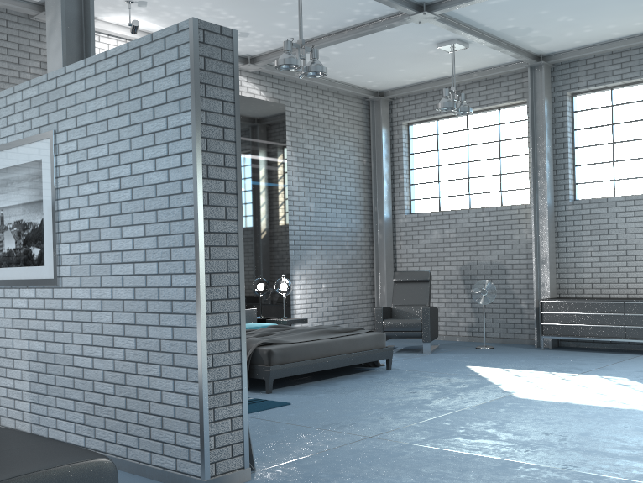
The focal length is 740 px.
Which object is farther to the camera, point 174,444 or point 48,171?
point 48,171

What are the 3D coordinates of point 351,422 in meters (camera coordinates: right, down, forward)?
(0.23, 1.37, 5.58)

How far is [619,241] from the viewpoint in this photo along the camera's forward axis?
381 inches

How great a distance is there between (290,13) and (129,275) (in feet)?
16.0

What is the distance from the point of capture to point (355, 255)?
1185 cm

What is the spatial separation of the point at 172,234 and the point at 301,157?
7078mm

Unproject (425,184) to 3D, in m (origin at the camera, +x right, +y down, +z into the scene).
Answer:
(1.67, -0.92, 12.00)

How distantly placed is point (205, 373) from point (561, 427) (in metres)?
2.68

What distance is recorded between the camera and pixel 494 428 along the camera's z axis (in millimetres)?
5188

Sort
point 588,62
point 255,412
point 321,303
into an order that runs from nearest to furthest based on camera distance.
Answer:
point 255,412 → point 588,62 → point 321,303

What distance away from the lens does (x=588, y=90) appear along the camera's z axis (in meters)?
10.1

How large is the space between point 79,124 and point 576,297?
7327 millimetres

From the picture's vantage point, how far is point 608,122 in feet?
32.8

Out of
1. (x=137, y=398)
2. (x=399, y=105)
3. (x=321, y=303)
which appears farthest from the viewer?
(x=399, y=105)

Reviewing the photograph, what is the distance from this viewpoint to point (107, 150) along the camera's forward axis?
4.53 m

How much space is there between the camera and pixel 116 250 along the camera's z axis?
4.46 metres

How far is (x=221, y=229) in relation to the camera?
4.05m

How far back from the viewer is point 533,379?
24.1 ft

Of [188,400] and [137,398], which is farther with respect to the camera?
[137,398]

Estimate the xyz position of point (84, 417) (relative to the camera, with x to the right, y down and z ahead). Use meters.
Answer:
(-1.49, 1.11, 4.71)

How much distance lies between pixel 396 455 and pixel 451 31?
5.71 metres

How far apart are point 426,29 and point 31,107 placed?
17.3 ft

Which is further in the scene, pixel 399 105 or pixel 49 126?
pixel 399 105
